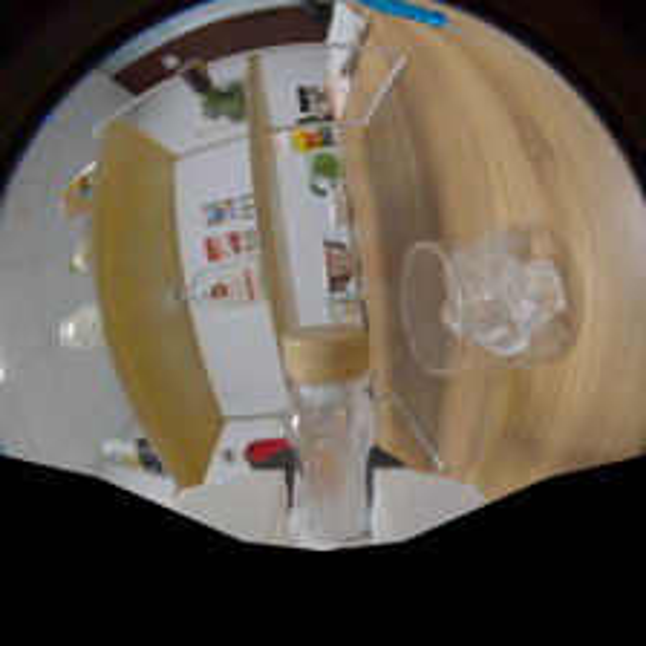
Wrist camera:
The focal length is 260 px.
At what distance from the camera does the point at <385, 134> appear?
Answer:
25.8 cm
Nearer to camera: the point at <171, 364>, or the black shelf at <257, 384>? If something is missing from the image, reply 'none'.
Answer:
none
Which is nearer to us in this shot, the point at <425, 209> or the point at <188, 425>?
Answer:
the point at <425, 209>
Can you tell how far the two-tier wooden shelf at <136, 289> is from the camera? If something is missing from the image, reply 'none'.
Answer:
22.0 cm
